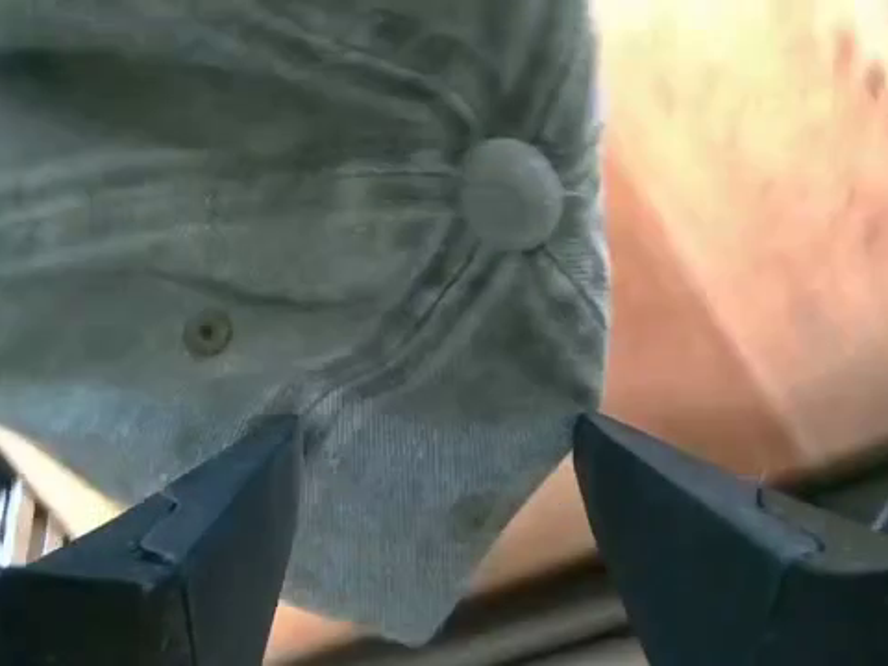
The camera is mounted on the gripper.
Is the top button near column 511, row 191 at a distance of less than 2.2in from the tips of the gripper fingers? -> yes
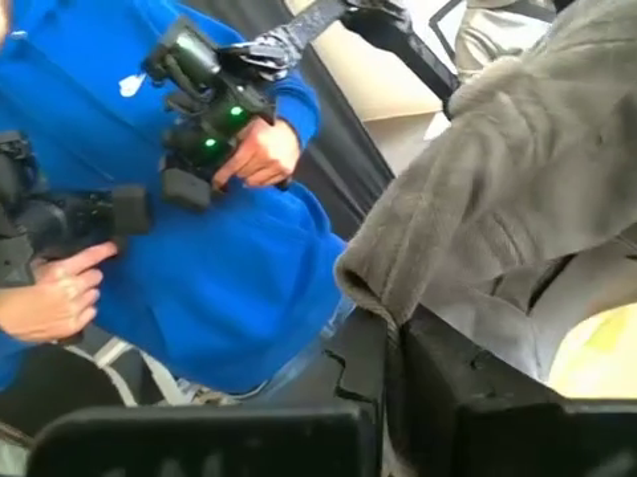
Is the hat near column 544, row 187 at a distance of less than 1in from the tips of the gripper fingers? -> no
